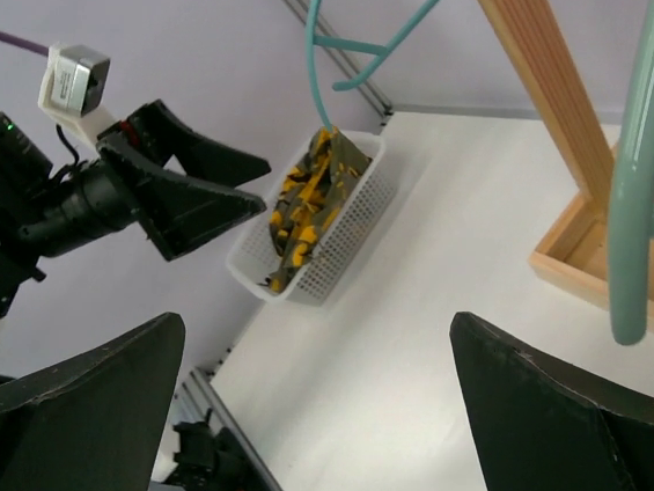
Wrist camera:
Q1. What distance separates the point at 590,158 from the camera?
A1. roughly 487 millimeters

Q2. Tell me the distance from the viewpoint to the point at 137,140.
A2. roughly 380 millimeters

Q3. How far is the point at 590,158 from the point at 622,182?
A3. roughly 428 millimeters

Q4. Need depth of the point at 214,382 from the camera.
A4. roughly 913 millimeters

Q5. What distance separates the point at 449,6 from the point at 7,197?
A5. roughly 623 millimeters

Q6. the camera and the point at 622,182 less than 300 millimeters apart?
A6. yes

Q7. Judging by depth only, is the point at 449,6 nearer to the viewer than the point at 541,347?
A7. no

